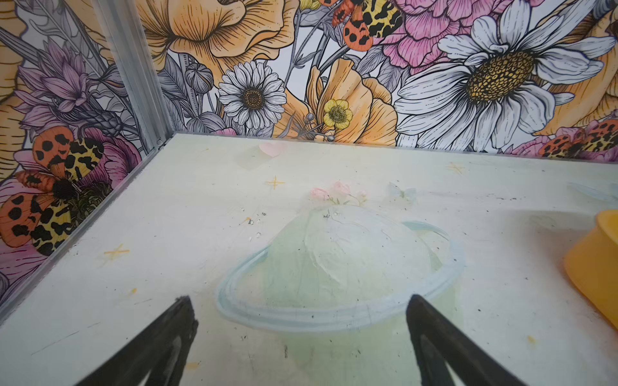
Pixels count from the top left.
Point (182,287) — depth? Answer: 21.2 cm
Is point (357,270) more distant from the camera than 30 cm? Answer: no
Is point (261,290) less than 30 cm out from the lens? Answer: yes
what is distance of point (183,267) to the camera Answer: 22.7 cm
